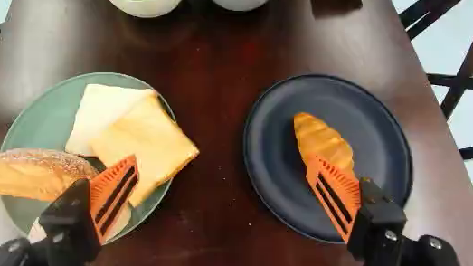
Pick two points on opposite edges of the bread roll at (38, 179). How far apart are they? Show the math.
True size ~ 6.0 cm
Endpoints: (36, 198), (43, 149)
Size in the image = sqrt((43 - 36)**2 + (198 - 149)**2) = 49 px
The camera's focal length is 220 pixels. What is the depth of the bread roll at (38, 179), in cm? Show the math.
Depth = focal length * true size / size in the image = 220 * 6.0 / 49 = 26.9 cm
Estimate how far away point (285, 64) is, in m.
0.397
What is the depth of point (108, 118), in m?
0.316
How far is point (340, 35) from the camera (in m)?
0.423
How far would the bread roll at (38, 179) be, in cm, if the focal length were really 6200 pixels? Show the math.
Depth = focal length * true size / size in the image = 6200 * 6.0 / 49 = 759.2 cm
